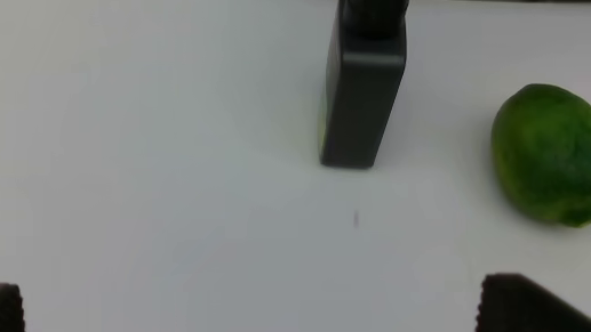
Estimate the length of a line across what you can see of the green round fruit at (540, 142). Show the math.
Physical size ≈ 8.1 cm
Opposite edges: (540, 83), (540, 221)
Apparent size = 221 - 83 = 138 px
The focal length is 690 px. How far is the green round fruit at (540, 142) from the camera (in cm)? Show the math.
Distance from the camera = focal length · physical size / apparent size = 690 · 8.1 / 138 = 40.5 cm
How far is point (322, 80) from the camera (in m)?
0.475
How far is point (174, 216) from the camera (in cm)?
41.1
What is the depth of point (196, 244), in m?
0.401
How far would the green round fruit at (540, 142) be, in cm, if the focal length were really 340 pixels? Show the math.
Distance from the camera = focal length · physical size / apparent size = 340 · 8.1 / 138 = 20.0 cm
